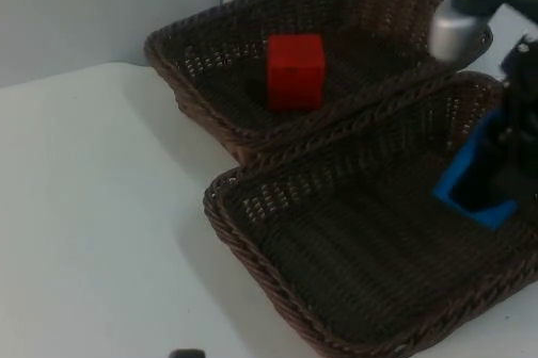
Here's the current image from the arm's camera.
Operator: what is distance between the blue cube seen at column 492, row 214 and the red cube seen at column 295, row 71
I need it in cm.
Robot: 22.2
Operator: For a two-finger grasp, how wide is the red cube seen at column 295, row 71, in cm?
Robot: 5.1
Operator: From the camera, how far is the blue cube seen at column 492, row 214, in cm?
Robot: 44.7
